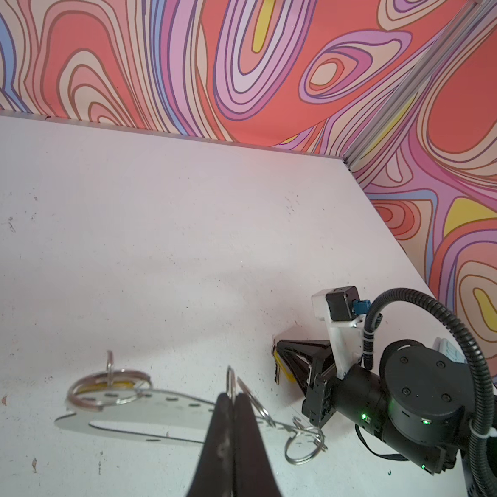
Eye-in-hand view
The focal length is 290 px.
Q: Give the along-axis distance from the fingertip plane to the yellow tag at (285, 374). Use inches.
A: about 9 in
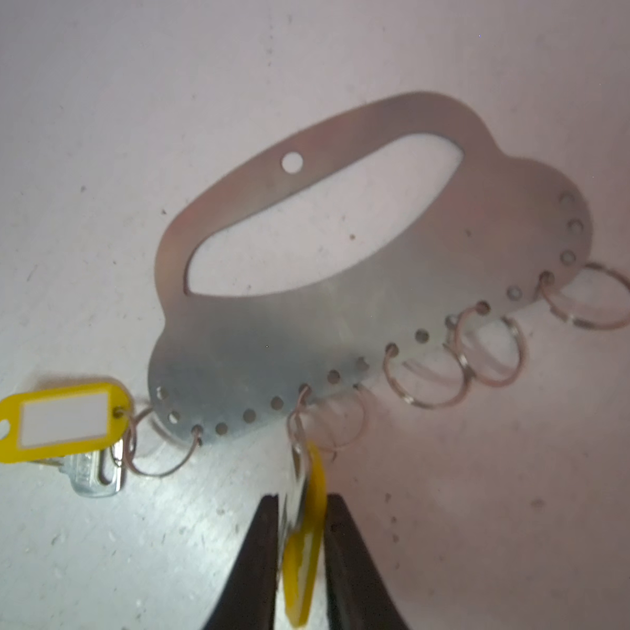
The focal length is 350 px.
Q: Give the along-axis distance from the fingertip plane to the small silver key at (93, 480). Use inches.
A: about 1 in
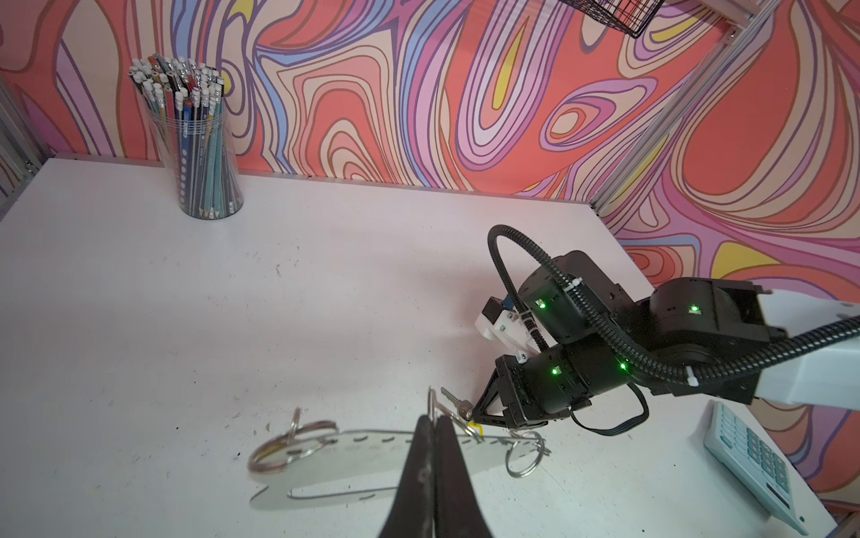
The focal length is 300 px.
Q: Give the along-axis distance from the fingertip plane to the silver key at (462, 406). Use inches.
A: about 8 in
